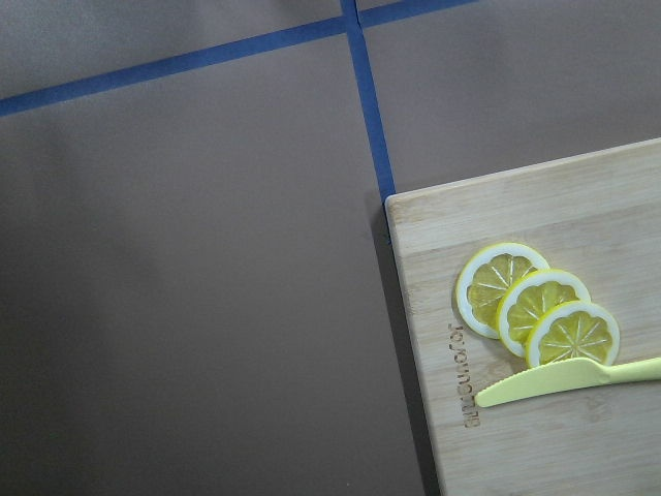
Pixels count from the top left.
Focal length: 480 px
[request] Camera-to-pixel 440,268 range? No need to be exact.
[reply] 30 cm
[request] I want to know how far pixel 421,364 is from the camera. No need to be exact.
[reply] 31 cm
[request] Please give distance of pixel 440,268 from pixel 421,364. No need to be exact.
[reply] 6 cm
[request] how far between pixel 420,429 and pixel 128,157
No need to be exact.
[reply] 26 cm
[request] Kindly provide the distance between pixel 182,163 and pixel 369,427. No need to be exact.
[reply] 22 cm
